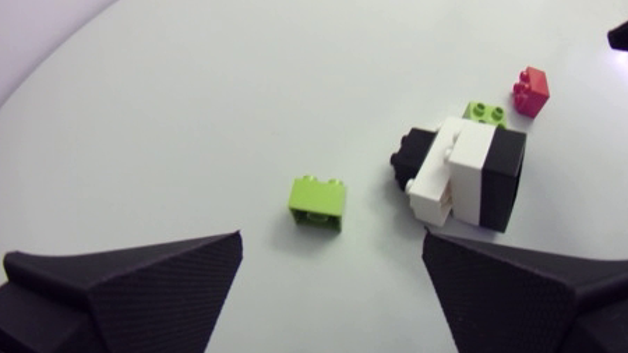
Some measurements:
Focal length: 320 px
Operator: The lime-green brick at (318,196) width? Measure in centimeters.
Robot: approximately 3.0 centimeters
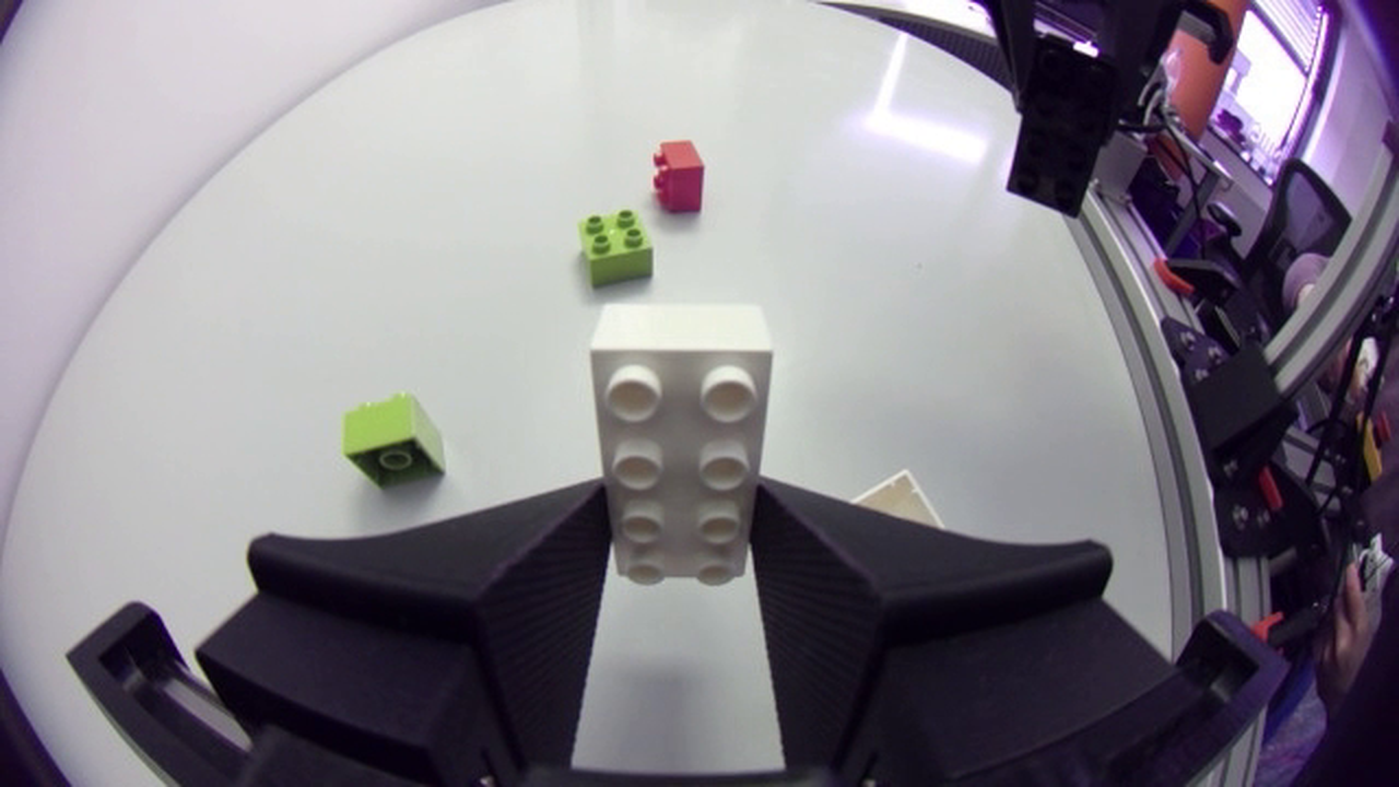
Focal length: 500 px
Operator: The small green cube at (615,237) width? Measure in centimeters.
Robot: approximately 3.0 centimeters
